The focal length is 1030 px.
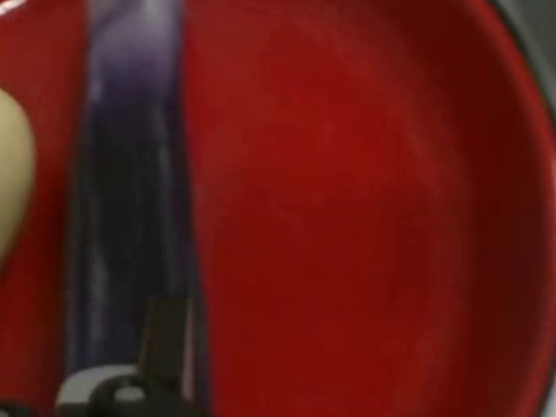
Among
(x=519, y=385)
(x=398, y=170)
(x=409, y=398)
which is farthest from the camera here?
(x=398, y=170)

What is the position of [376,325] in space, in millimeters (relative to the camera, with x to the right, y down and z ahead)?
(28, 33, 298)

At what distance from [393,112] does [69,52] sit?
109 millimetres

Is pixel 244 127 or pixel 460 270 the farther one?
pixel 244 127

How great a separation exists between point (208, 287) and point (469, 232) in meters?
0.077

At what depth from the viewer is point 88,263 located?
11.10 inches

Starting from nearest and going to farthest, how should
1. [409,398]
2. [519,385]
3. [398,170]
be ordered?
[519,385], [409,398], [398,170]

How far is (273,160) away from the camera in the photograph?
1.044 feet

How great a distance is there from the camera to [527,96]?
0.284 metres

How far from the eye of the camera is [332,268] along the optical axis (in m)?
0.305

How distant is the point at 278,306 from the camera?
0.995 feet

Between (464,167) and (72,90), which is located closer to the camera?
(464,167)

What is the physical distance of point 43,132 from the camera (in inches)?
12.98

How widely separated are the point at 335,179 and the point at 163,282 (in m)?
0.065

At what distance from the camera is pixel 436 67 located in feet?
1.021

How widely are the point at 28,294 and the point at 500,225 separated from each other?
139mm

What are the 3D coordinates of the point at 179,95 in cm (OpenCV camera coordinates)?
(-3.0, -3.4, 30.9)

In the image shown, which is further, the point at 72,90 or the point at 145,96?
the point at 72,90

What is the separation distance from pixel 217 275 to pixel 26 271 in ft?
0.191

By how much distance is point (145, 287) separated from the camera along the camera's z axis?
27.9 cm

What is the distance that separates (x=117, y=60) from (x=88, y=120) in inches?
0.79

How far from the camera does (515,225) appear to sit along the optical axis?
0.286 meters

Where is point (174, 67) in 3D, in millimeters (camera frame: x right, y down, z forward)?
(-31, -42, 307)
